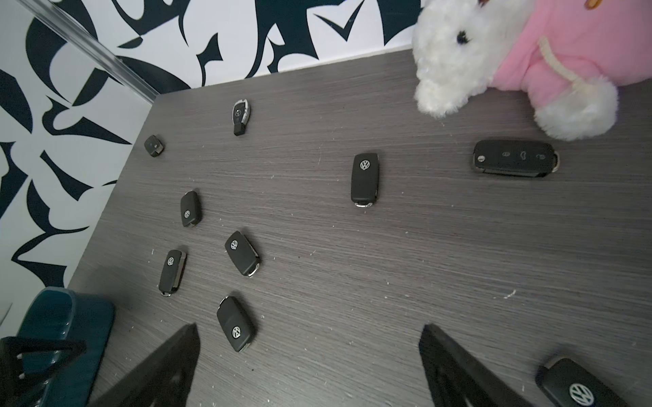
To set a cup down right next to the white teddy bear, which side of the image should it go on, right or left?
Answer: Right.
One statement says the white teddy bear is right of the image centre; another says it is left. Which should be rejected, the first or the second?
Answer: The second.
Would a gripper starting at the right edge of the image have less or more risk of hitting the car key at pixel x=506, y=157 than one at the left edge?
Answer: More.
